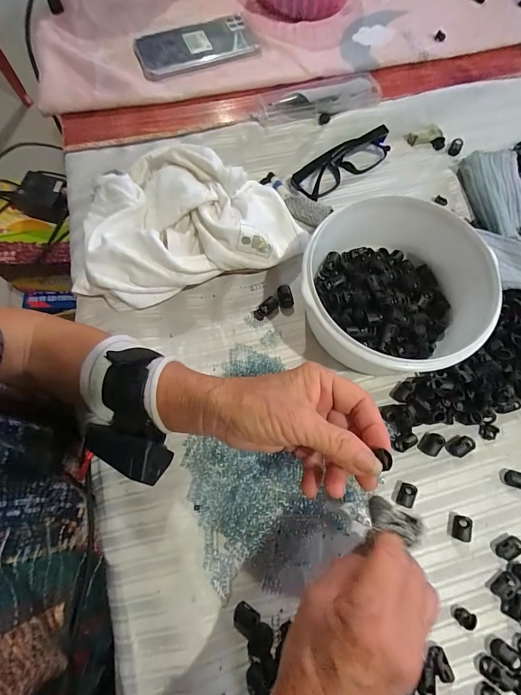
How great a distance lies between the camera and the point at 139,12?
0.562 m

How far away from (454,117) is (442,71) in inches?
4.03

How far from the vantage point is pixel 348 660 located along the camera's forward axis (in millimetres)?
178

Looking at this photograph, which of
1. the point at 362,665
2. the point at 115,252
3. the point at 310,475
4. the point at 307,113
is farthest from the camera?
the point at 307,113

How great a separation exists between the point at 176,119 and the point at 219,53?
0.147 meters

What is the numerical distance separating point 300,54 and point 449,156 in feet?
0.857

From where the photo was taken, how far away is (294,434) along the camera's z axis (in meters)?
0.216

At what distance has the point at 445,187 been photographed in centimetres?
40.5

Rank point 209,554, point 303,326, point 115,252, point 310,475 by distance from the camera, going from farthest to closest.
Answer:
1. point 303,326
2. point 115,252
3. point 209,554
4. point 310,475

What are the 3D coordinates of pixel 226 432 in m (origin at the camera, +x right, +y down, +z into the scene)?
(-0.024, 0.059, 0.238)

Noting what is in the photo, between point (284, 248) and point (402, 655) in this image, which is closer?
point (402, 655)

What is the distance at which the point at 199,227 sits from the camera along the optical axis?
1.086 feet

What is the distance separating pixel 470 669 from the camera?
0.261 meters

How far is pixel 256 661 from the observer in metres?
0.258

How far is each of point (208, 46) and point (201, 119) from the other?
0.128 metres

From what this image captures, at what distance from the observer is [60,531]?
29.0 centimetres

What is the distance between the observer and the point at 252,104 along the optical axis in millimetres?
455

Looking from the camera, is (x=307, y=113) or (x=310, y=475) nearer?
(x=310, y=475)

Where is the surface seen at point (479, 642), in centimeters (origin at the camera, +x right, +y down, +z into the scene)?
(17.1, 22.9, 26.6)

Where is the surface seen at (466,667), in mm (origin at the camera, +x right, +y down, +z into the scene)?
(158, 245, 261)

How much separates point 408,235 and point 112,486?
36.4 centimetres

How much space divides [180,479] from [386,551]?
16.8 cm

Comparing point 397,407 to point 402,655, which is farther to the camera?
point 397,407
